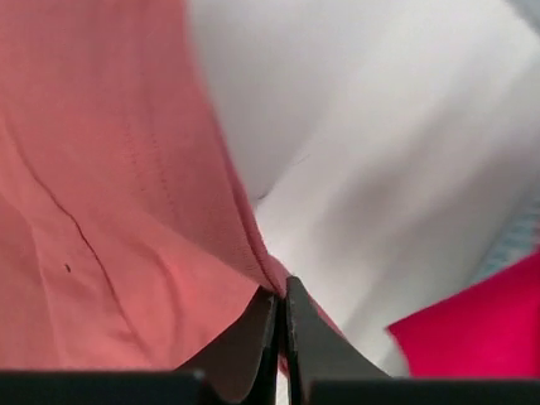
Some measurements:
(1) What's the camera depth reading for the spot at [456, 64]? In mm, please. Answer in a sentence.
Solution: I'd estimate 326 mm.
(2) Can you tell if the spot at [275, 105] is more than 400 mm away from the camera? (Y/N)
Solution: N
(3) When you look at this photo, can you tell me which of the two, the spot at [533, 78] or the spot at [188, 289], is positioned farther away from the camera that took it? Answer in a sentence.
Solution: The spot at [533, 78] is deeper.
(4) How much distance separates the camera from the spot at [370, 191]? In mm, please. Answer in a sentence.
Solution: I'd say 328 mm.
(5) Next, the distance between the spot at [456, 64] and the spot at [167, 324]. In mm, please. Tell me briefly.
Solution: 247 mm or so.
